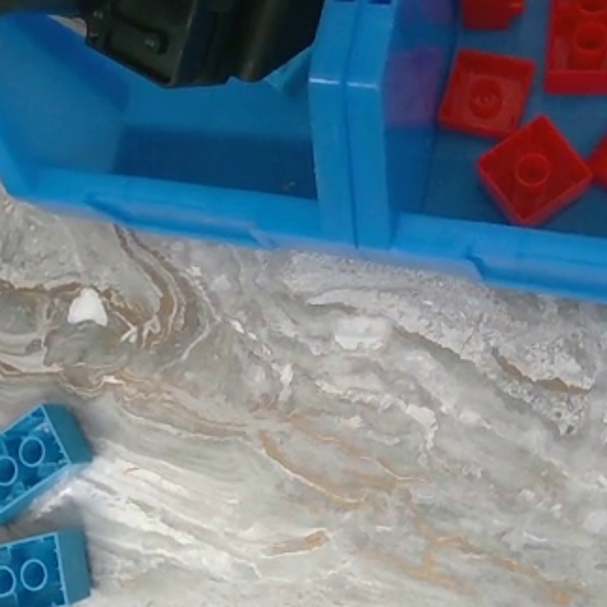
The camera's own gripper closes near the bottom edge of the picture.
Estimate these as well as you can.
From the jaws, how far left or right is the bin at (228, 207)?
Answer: Left: 2.2 centimetres
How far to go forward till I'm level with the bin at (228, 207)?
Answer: 19.6 centimetres
